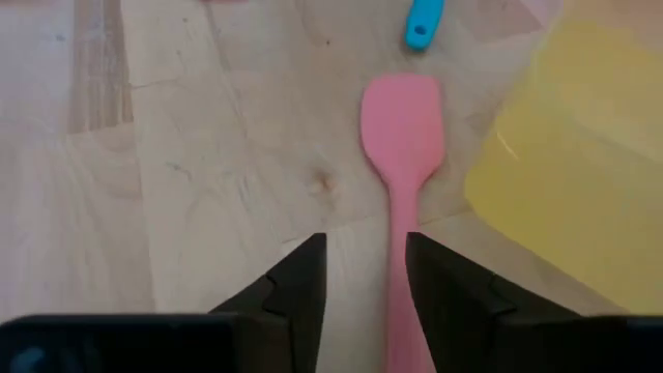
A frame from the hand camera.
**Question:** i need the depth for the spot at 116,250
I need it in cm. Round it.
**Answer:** About 13 cm from the camera.

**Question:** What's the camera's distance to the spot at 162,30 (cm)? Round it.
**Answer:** Roughly 19 cm from the viewpoint.

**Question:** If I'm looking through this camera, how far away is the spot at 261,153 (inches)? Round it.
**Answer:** Its depth is about 6 in.

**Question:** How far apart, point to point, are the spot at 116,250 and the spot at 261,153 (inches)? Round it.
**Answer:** 3 in or so.

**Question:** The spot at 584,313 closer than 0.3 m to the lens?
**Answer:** yes

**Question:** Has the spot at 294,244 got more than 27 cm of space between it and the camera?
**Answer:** no

